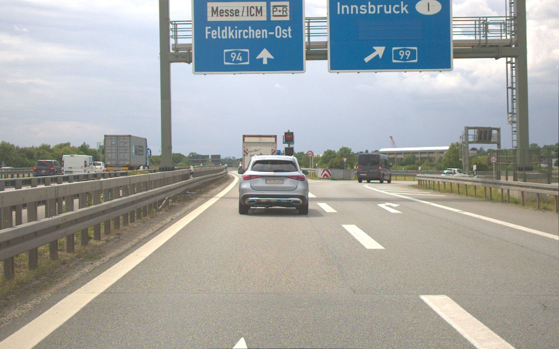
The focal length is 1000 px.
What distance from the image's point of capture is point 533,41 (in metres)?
42.7

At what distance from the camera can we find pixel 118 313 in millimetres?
9585

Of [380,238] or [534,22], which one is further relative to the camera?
[534,22]

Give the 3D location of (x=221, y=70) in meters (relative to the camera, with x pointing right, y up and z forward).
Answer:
(-2.39, 4.21, 42.01)

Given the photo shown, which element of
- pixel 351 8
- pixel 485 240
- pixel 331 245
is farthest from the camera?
pixel 351 8

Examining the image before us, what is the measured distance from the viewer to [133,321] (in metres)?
9.20

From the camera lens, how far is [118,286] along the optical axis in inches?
460

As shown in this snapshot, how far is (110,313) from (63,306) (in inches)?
29.4

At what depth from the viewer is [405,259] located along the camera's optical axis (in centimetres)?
1513

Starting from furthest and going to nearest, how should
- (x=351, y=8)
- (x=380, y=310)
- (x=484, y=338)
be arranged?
(x=351, y=8), (x=380, y=310), (x=484, y=338)

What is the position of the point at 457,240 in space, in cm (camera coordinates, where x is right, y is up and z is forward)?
(340, -131, 1884)

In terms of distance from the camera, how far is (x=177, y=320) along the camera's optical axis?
9.23 m

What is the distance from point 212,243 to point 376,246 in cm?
291

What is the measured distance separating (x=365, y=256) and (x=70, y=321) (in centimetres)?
725

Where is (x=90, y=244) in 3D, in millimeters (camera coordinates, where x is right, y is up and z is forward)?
(-3319, -1298, 17735)

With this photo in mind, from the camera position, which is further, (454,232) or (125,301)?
(454,232)

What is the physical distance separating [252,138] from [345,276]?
50.5 metres

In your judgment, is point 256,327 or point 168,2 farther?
point 168,2

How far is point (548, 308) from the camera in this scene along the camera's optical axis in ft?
33.5

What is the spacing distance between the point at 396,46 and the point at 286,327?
113 ft

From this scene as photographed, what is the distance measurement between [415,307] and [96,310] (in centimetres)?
321

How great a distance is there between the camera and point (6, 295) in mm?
10705

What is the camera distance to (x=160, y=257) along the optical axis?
49.6ft
